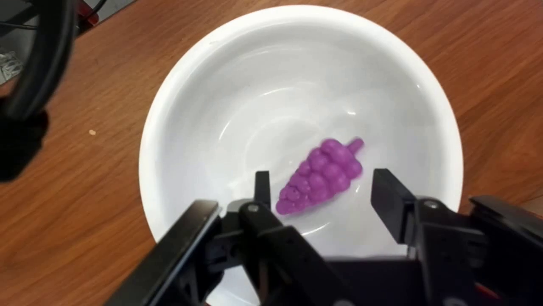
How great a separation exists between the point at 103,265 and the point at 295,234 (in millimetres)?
231

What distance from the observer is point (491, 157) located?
0.282 m

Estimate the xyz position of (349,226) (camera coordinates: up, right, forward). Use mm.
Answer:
(-60, 64, 261)

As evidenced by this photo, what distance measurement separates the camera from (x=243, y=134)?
0.861ft

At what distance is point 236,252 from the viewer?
0.117 meters

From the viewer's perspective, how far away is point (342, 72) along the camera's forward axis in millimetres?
228

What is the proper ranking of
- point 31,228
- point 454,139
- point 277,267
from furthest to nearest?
point 31,228
point 454,139
point 277,267

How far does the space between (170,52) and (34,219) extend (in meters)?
0.177

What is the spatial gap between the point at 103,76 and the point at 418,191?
0.259 metres

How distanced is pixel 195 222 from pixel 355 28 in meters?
0.159

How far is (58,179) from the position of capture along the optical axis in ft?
0.841

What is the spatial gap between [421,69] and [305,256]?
157mm

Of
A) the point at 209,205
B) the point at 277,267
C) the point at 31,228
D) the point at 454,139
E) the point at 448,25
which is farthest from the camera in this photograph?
the point at 448,25

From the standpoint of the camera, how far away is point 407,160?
224mm

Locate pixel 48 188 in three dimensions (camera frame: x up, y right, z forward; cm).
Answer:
(-2.8, -18.3, 25.6)

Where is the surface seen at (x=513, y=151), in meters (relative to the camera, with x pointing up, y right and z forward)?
(0.002, 0.219, 0.283)

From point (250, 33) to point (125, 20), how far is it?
12.5cm

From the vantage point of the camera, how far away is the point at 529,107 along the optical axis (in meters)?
0.285

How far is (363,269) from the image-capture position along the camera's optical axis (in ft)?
0.300

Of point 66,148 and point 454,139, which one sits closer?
point 454,139

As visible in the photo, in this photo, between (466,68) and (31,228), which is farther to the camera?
(466,68)

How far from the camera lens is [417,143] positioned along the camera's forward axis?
21.2 centimetres

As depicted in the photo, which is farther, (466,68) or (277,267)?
(466,68)
